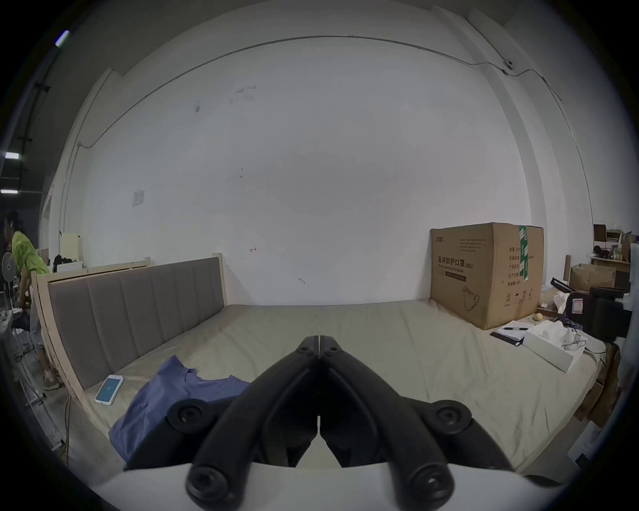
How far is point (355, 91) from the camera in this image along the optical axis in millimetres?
1130

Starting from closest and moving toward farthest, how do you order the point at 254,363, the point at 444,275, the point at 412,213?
1. the point at 254,363
2. the point at 444,275
3. the point at 412,213

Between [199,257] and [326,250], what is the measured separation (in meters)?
0.994

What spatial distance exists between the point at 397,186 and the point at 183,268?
55.65 inches

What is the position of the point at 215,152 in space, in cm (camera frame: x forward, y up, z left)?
(123.9, 84.3, 84.9)

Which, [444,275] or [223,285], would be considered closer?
[444,275]

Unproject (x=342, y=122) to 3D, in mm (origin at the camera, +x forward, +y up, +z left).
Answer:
(1164, 987, -166)

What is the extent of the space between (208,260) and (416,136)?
5.711 ft

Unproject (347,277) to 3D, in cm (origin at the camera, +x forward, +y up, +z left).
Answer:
(124.4, -14.4, -18.3)

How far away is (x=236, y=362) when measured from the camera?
1.852 feet

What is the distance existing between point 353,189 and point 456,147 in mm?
994

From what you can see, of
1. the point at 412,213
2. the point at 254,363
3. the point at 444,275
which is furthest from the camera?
the point at 412,213

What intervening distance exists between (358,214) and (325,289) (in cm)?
54.9

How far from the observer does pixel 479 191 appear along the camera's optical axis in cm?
112.2

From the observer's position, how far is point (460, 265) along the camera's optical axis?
85.4 centimetres

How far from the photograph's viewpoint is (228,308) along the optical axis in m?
1.194

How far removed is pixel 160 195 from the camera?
4.235 ft

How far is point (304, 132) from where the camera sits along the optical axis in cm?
118.7

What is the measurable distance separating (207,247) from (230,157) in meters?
0.721

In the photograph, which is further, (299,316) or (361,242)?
(361,242)

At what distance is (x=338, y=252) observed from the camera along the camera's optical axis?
4.049 ft

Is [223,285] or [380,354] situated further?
[223,285]

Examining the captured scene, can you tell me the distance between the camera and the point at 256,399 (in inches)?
2.06
